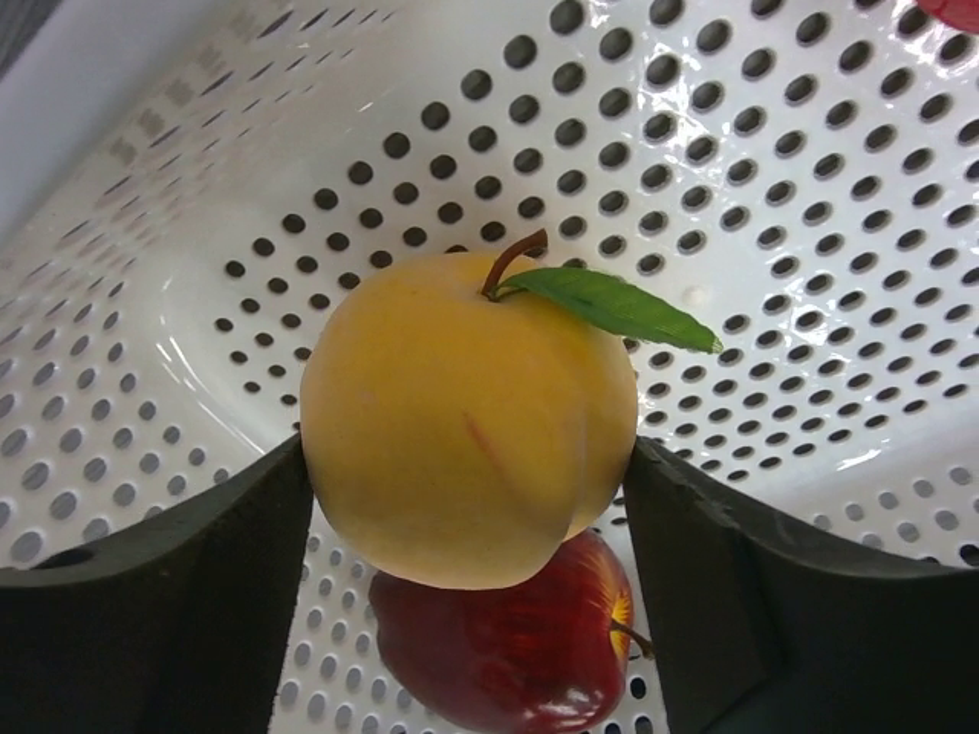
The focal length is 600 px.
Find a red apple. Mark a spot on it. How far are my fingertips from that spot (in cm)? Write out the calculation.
Where the fingertips would meet: at (477, 444), depth: about 14.9 cm
Red apple: at (525, 658), depth: about 17.1 cm
Forward = object depth - fingertip depth = 17.1 - 14.9 = 2.2 cm
Right of the fingertips: about 1.3 cm
Down from the fingertips: about 6.4 cm
Straight-line distance = sqrt(forward^2 + right^2 + down^2) = sqrt(2.2^2 + 1.3^2 + 6.4^2) = 6.9 cm
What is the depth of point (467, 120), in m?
0.140
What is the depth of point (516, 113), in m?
0.140
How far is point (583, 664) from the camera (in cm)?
17.3
